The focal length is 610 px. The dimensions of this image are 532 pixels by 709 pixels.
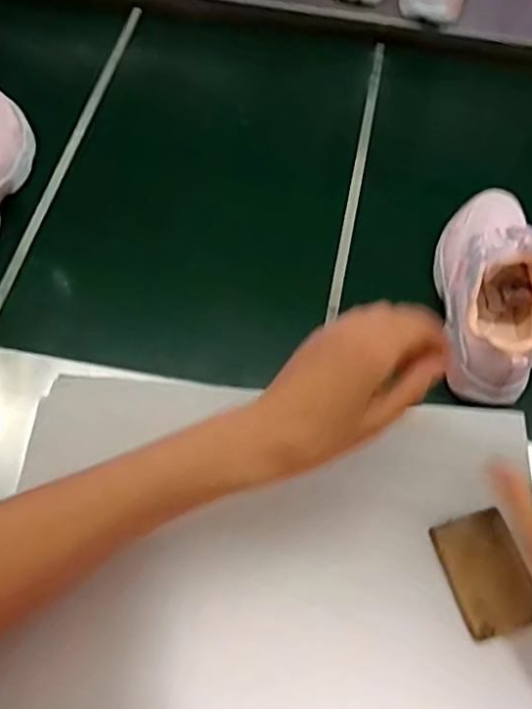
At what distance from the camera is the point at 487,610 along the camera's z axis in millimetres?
391

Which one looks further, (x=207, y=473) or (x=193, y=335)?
(x=193, y=335)

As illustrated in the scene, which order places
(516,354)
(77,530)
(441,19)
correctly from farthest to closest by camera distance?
(441,19) > (516,354) > (77,530)

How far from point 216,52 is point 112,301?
0.319 m

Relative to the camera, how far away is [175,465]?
0.349 meters

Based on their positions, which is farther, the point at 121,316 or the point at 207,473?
the point at 121,316

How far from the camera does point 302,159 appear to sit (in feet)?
2.167

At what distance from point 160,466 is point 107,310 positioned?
306 millimetres

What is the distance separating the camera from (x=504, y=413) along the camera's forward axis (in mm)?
454

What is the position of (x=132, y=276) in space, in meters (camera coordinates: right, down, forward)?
(-0.134, -0.079, 0.624)

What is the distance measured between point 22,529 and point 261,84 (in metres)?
0.545

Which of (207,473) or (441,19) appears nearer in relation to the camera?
(207,473)

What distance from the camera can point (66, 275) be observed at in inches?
24.13

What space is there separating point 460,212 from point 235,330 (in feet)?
0.829

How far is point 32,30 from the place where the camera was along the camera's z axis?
93.4 cm

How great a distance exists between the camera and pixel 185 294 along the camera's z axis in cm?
62.5

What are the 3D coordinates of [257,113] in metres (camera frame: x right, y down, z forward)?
(-0.009, -0.269, 0.674)

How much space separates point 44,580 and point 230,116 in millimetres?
509

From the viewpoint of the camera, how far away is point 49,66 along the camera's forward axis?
98.1 centimetres

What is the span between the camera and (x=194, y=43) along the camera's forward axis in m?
0.697

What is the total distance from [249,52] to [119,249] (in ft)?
0.941

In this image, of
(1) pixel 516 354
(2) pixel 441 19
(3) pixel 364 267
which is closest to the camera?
(1) pixel 516 354

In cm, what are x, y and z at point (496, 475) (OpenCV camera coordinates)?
(14.1, 7.4, 37.3)
